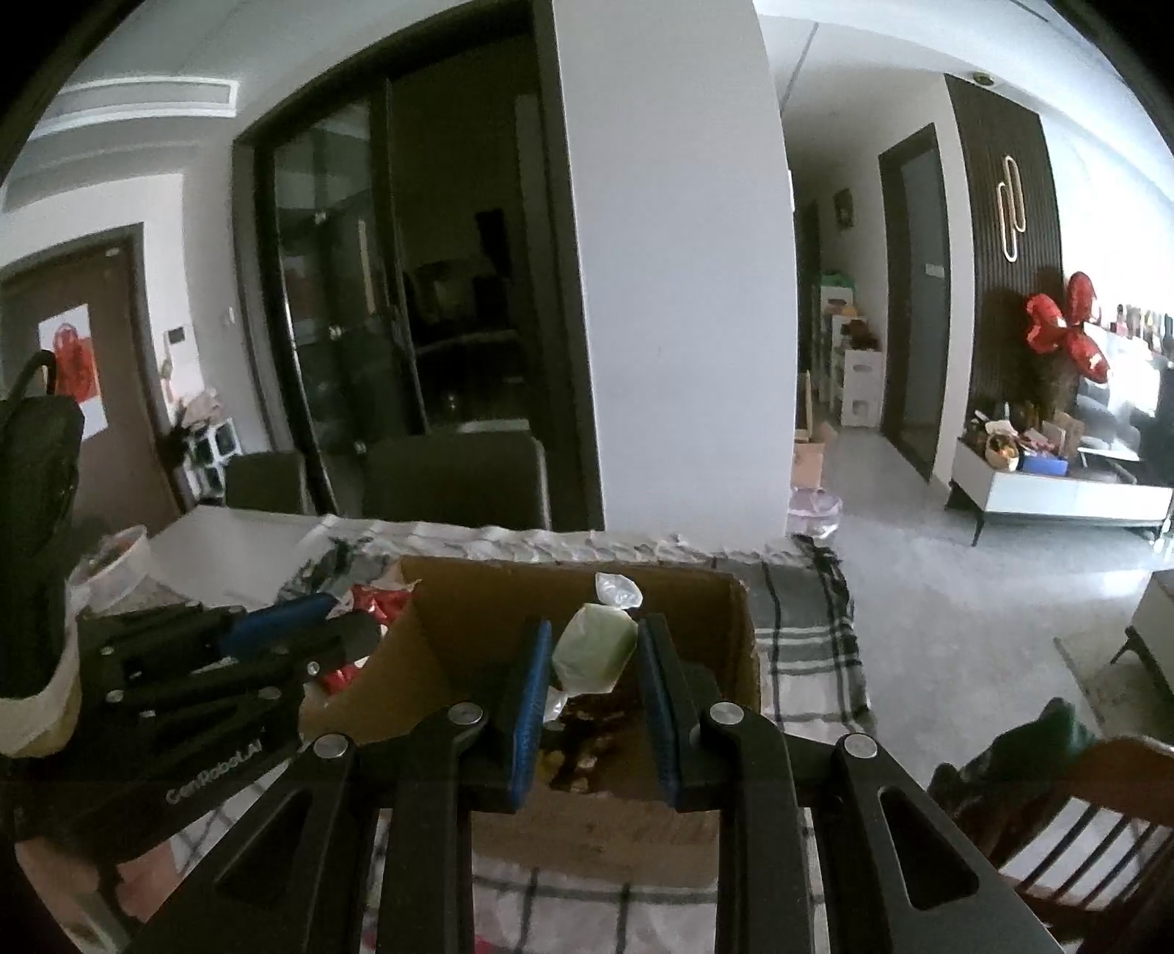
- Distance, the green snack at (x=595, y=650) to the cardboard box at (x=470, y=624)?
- about 221 millimetres
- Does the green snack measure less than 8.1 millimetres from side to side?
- no
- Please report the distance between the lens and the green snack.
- about 114 millimetres
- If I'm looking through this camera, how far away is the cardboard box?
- about 310 millimetres
